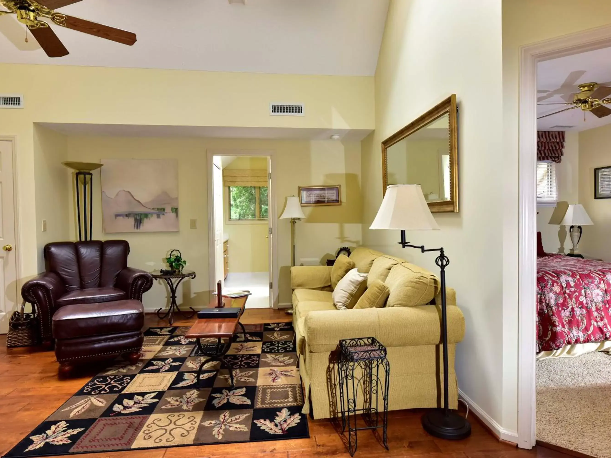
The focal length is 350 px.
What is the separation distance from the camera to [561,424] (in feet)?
6.87

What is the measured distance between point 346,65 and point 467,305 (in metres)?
2.99

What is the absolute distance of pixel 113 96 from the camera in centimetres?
376

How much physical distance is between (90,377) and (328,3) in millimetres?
4015

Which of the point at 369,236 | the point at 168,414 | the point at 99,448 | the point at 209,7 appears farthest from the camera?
the point at 369,236

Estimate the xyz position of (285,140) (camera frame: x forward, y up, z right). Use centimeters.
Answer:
(470, 120, -27)

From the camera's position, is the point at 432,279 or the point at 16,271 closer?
the point at 432,279

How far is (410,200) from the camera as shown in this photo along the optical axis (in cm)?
206

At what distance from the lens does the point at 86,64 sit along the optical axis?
12.1 feet

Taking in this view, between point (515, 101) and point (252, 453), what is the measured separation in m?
2.31

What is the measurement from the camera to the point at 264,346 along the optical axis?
3374 millimetres

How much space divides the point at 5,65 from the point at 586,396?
5946 millimetres

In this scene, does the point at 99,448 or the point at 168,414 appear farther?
the point at 168,414

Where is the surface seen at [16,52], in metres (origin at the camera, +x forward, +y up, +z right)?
(3.51, 1.83, -3.01)

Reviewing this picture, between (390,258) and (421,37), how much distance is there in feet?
6.03

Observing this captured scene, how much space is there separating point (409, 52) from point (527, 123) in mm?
1621

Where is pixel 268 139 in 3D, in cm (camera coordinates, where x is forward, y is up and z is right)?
(466, 120, -50)

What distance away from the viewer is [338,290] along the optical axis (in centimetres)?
295

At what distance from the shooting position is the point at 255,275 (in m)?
7.05

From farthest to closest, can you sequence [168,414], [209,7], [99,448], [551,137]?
[551,137] > [209,7] > [168,414] > [99,448]

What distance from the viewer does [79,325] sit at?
8.89 feet

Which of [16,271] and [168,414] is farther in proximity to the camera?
[16,271]

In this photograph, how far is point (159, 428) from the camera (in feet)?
6.73
